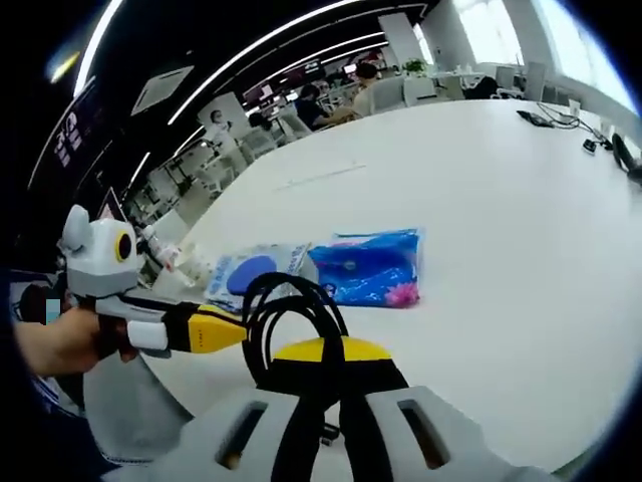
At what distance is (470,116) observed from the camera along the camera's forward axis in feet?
1.65

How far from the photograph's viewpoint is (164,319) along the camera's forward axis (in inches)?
4.36

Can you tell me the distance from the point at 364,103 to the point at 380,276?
195.3cm

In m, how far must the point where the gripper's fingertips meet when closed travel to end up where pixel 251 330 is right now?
0.08

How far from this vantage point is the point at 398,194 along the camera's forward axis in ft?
1.14

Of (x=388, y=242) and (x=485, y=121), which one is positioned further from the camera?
(x=485, y=121)

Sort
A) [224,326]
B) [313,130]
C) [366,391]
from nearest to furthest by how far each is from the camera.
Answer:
[366,391] < [224,326] < [313,130]

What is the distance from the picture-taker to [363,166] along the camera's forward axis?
0.48 m

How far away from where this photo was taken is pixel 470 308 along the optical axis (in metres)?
0.17

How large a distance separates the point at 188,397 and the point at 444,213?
1.582ft

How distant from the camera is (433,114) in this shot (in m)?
0.61

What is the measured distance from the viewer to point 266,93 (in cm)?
274.5

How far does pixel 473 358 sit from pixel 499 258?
12.1cm

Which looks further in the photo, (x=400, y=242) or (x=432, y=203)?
(x=432, y=203)

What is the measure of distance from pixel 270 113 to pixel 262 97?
13.37 inches

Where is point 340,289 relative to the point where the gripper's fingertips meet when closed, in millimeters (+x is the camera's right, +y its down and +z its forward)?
(1, -1, 123)

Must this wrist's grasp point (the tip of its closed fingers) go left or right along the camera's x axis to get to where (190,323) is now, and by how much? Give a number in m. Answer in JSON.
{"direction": "left", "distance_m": 0.111}

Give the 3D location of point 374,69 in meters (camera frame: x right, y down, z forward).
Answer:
(0.402, -1.591, 1.404)

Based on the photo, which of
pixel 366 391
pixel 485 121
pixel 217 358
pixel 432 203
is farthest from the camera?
pixel 485 121

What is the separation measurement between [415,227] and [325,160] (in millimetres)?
438

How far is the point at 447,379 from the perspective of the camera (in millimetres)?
136

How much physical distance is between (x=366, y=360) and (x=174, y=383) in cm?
38.1

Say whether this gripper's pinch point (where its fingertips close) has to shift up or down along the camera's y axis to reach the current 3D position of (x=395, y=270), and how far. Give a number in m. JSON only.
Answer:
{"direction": "up", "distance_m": 0.026}

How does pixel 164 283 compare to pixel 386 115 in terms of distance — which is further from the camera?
pixel 386 115

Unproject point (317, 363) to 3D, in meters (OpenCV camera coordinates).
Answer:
(-0.005, 0.048, 0.077)

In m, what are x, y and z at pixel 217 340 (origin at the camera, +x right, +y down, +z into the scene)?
(-0.085, 0.072, 0.130)

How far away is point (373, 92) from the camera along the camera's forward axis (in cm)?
151.1
